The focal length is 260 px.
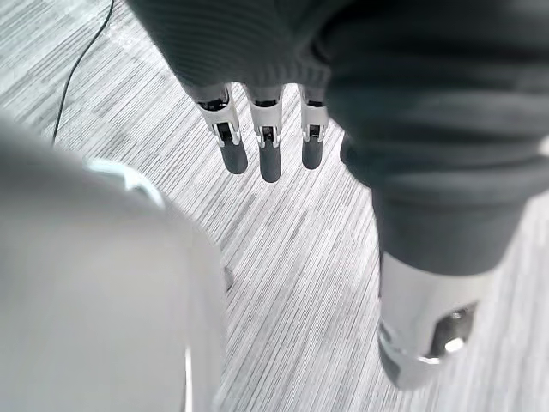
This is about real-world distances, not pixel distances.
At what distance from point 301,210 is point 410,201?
1.751 feet

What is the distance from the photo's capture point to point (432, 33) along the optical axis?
0.043m

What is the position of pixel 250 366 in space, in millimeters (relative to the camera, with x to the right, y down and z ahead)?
(-58, 284, 487)

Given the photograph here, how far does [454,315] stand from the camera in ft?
0.267

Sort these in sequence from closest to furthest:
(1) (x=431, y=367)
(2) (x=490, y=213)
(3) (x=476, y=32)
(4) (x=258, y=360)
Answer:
1. (3) (x=476, y=32)
2. (2) (x=490, y=213)
3. (1) (x=431, y=367)
4. (4) (x=258, y=360)

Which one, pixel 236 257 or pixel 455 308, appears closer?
pixel 455 308

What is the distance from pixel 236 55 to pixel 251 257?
488 millimetres

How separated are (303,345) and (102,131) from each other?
0.579 m

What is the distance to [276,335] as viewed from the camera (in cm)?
51.4

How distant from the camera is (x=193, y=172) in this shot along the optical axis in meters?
0.536

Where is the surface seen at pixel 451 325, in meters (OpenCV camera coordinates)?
(0.056, 0.037, 0.085)

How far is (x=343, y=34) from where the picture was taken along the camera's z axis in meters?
0.048

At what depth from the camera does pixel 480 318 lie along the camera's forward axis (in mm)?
701

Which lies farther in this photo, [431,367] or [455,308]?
[431,367]

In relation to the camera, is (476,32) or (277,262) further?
(277,262)

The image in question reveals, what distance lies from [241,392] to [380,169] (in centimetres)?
54.0

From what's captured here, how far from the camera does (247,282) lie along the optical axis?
51.9 cm

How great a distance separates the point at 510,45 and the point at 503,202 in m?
0.034

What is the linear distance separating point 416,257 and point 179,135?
56.6cm

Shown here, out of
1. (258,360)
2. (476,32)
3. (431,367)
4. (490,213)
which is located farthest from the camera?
(258,360)

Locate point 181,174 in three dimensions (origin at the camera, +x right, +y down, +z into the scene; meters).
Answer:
(-0.204, -0.080, 0.527)

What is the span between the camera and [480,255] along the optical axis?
0.225ft

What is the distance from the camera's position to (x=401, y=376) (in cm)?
12.6
